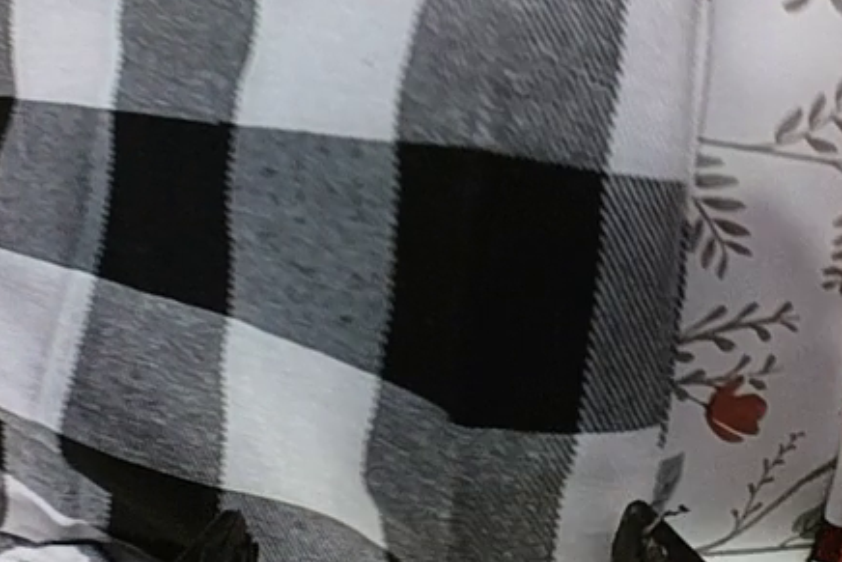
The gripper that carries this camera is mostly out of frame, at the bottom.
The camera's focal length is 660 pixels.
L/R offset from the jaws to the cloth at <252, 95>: Left by 3.6cm
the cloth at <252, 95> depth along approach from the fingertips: 6.4cm
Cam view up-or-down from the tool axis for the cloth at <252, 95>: Up
